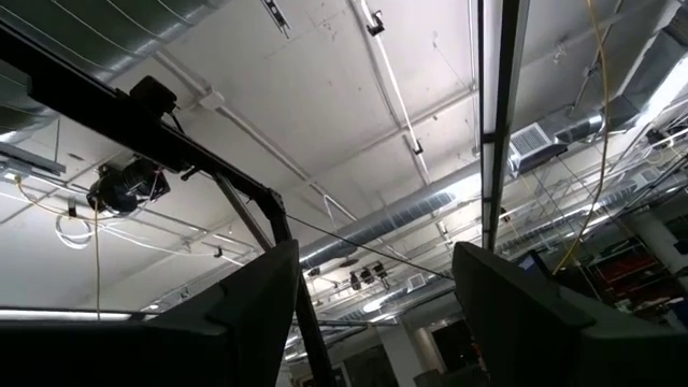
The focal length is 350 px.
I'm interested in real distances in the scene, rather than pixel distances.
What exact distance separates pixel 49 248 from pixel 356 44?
9.648ft

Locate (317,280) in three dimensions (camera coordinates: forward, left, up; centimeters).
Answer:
(573.7, 43.5, -139.4)

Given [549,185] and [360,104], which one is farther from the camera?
[549,185]

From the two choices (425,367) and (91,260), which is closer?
(91,260)

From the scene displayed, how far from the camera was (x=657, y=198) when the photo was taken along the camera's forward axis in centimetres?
634.1

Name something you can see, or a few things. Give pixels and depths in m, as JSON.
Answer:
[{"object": "ceiling", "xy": [306, 91], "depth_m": 2.482}]

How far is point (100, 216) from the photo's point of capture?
2531mm

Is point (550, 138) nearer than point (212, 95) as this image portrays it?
No

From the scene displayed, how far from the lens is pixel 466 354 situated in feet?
17.100

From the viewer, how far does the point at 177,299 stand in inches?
173.37

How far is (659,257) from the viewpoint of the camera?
5.996 meters

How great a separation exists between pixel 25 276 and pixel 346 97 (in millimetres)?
3186

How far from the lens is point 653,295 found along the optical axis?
5.792m

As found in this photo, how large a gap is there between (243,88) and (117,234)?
1.803 m

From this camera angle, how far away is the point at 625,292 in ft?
19.503

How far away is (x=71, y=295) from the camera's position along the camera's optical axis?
11.440 feet

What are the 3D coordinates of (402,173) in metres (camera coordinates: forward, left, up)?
(3.849, -0.643, 0.237)

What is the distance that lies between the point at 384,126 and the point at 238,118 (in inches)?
50.06
